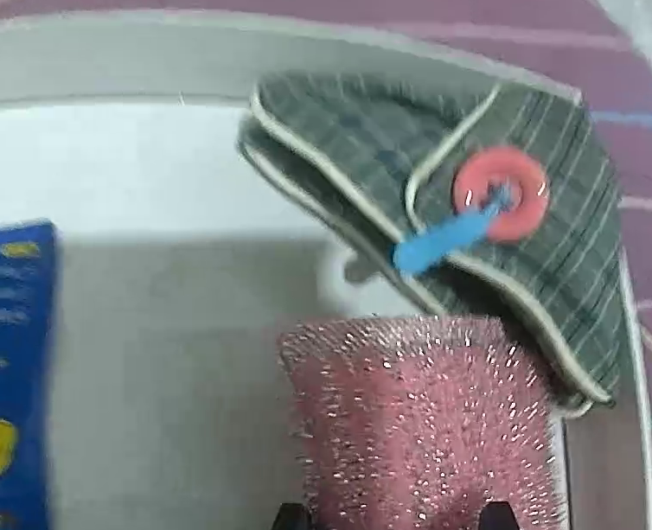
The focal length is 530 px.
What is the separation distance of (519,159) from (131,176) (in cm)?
11.2

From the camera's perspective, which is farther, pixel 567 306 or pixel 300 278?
pixel 300 278

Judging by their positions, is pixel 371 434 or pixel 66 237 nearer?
pixel 371 434

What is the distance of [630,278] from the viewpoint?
0.581 ft

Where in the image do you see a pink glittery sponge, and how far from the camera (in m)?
(425,490), 0.119 m

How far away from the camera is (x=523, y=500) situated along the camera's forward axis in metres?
0.126

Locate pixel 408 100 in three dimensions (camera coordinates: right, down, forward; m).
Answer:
(0.022, -0.047, 0.145)

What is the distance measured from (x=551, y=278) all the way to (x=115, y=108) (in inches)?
5.70

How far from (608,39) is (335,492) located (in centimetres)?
23.4

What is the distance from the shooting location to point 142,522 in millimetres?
123

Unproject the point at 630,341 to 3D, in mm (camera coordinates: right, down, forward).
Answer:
(87, 19, 134)

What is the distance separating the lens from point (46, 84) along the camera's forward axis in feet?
0.502

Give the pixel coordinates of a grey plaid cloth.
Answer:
[511,246]

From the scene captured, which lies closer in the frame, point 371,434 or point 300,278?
point 371,434

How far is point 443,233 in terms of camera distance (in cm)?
12.5

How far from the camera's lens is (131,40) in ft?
0.471

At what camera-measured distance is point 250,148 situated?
0.166 meters

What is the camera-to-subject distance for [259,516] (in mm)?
130

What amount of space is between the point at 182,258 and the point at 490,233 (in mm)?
86
